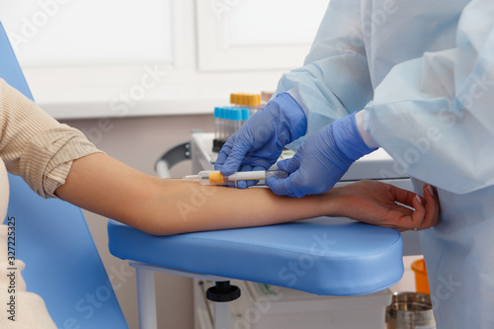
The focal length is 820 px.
distance camera to the syringe (centimeters) = 120.6
object width the syringe (centimeters) = 1.9
straight-line distance the syringe at (234, 177) to the chair cushion at (278, 255) (centimeters) = 21.2
the chair cushion at (278, 255) max extent (centimeters) = 37.2
the syringe major axis length (centimeters) = 15.1
